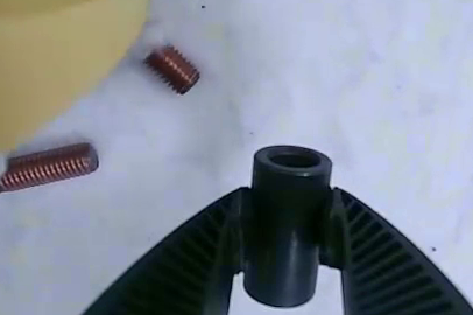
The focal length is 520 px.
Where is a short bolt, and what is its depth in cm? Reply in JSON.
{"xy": [173, 70], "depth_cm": 14.8}
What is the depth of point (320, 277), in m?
0.174
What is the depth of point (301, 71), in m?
0.154
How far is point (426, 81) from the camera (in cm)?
15.7
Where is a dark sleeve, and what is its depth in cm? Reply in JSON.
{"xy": [289, 251], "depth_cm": 12.6}
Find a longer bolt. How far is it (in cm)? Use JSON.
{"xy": [44, 167], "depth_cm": 15.1}
